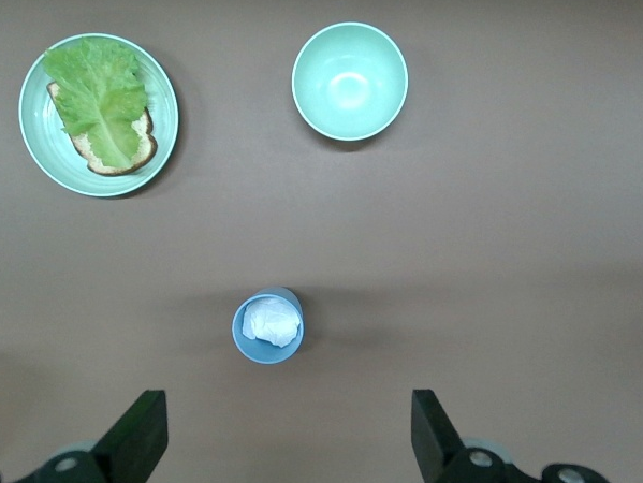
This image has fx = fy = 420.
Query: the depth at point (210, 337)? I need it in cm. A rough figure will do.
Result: 56 cm
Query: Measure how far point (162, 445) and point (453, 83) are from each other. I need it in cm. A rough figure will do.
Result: 53 cm
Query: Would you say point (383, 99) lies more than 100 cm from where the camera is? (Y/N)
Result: N
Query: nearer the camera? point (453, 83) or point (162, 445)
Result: Point (162, 445)
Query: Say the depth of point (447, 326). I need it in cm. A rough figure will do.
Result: 56 cm
